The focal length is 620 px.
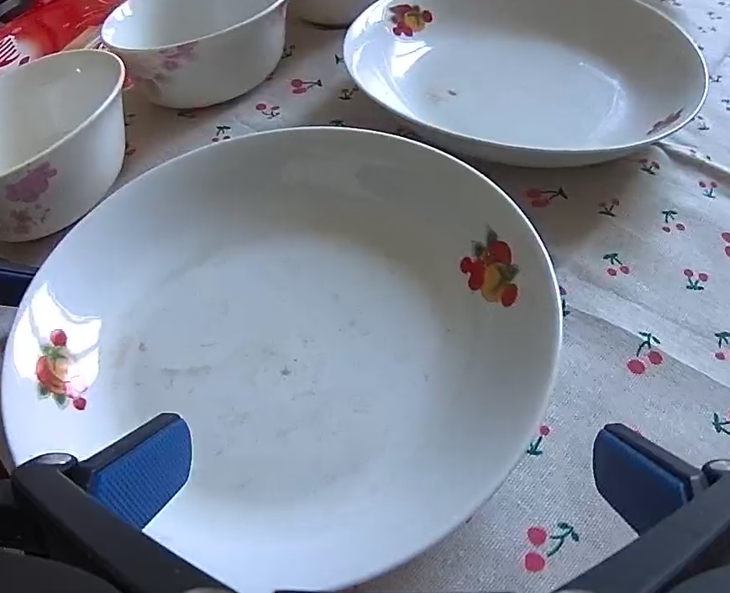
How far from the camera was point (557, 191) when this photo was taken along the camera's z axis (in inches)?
10.28

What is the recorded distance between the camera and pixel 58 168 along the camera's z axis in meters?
0.236

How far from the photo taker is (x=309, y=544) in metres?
0.158

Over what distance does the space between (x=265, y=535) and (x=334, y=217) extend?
0.127m

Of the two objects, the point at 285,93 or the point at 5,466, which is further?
the point at 285,93

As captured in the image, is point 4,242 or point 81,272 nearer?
point 81,272

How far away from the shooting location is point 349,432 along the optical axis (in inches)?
7.54

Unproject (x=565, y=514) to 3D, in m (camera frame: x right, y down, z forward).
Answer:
(0.059, 0.065, 0.171)

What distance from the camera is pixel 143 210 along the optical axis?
239mm

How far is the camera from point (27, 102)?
292 mm

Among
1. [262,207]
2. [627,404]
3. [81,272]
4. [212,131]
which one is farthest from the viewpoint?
[212,131]

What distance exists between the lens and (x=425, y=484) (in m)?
0.166

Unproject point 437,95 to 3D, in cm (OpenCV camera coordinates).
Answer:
(3.6, -10.3, 30.8)

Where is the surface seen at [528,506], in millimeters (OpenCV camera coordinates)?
(48, 62, 174)

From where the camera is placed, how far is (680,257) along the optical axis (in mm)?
231

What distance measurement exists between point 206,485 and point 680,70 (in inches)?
11.15

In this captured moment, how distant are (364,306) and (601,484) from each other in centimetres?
12.0

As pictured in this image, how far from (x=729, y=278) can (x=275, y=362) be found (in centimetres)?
17.9

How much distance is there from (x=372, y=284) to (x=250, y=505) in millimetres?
92

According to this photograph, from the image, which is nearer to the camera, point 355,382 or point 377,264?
point 355,382

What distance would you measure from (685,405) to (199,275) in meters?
0.185

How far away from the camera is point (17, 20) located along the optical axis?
1.809ft

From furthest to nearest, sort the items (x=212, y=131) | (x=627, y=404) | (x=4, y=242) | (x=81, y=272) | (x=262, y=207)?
(x=212, y=131) → (x=4, y=242) → (x=262, y=207) → (x=81, y=272) → (x=627, y=404)
